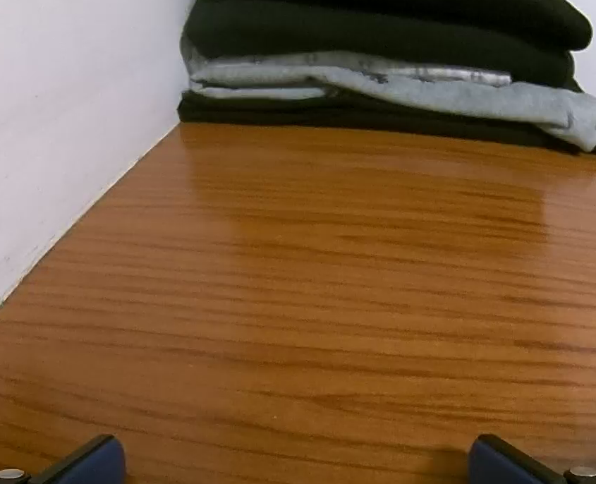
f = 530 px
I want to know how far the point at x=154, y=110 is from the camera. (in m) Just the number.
0.351
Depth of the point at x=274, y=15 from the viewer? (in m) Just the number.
0.378
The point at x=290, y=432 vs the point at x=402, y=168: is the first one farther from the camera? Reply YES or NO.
NO
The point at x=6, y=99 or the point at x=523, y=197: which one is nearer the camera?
point at x=6, y=99
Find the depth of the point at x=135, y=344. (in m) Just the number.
0.185
